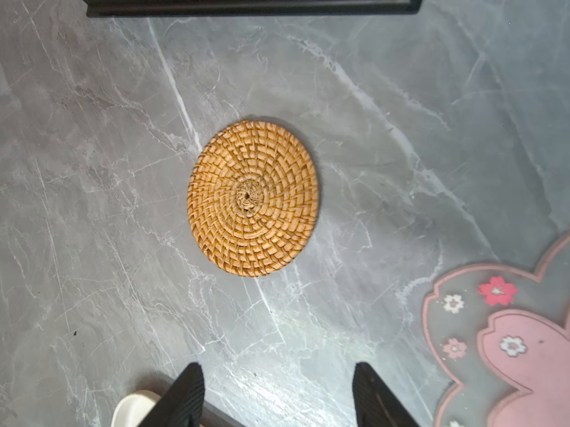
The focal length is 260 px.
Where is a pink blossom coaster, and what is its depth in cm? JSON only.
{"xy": [544, 343], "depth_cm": 13.3}
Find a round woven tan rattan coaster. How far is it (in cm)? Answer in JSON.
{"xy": [253, 179], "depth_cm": 19.3}
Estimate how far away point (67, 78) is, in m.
0.284
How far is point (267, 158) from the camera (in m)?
0.189
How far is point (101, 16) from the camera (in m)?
0.264
